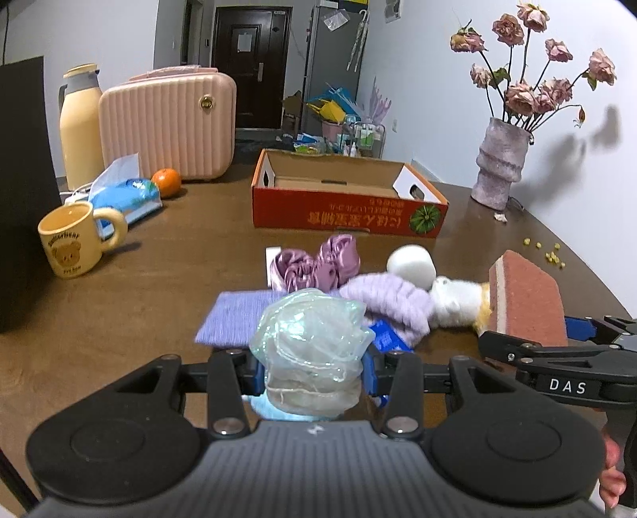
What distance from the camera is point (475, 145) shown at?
105.9 centimetres

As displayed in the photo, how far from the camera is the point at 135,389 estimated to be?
7.3 cm

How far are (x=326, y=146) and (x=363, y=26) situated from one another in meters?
1.402

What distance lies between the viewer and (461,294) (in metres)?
0.312

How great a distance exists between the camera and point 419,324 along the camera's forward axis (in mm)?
276

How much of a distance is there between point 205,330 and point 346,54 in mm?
3188

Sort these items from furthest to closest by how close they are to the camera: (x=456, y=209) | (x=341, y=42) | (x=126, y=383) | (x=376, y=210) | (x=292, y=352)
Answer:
(x=341, y=42) > (x=456, y=209) > (x=376, y=210) > (x=292, y=352) > (x=126, y=383)

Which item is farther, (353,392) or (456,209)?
(456,209)

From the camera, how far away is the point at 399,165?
65.0 centimetres

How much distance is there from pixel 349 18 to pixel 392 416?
131.82 inches

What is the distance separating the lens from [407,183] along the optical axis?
2.034 ft

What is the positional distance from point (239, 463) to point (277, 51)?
5036 mm

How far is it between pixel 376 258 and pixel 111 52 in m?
3.050

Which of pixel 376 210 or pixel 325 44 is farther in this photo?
pixel 325 44

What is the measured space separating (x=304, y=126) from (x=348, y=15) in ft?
4.447

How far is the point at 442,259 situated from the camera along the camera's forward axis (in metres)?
0.458

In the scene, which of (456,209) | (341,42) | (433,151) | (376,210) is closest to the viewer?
(376,210)

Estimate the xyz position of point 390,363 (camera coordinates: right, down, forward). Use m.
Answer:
(0.028, 0.037, 0.107)

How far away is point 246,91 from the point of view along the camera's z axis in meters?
4.083

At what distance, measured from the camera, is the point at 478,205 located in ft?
2.310

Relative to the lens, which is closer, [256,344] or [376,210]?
[256,344]

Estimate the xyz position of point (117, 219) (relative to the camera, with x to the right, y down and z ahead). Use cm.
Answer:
(-28.3, -6.6, 35.1)

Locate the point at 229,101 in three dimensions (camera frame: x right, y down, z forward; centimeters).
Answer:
(-17.7, -33.2, 51.7)
